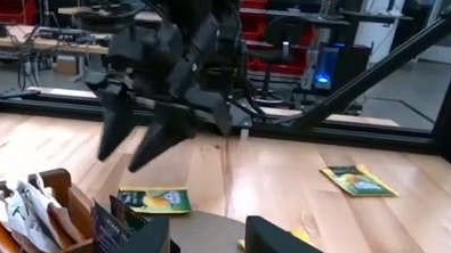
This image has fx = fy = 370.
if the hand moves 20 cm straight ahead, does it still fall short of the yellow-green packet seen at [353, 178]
yep

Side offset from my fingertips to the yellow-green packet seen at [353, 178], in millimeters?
It comes to 215 mm to the right.

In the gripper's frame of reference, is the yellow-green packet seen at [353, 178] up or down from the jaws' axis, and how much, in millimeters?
It's 114 mm down.

